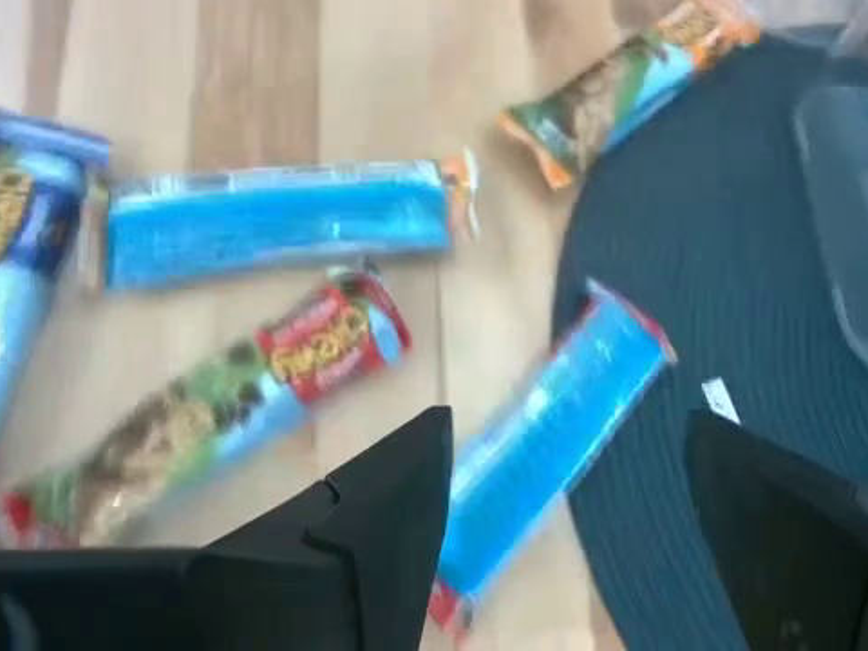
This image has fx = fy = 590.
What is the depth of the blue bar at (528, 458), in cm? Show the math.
Real size ~ 3.2 cm
Edge pixels: (486, 427), (569, 489)
Size in the image = sqrt((569 - 486)**2 + (489 - 427)**2) = 104 px
Depth = focal length * real size / size in the image = 590 * 3.2 / 104 = 18.2 cm
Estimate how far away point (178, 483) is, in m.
0.166
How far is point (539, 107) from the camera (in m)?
0.236
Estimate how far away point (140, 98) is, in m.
0.216
